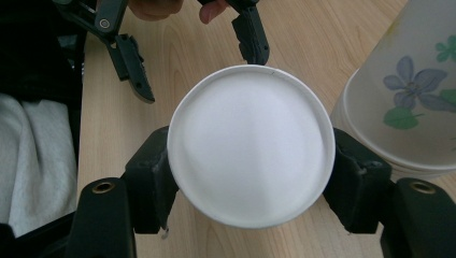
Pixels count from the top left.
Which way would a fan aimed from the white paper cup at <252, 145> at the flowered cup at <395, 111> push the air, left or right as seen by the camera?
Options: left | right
right

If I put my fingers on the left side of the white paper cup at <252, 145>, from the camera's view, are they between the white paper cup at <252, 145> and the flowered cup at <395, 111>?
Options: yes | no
no

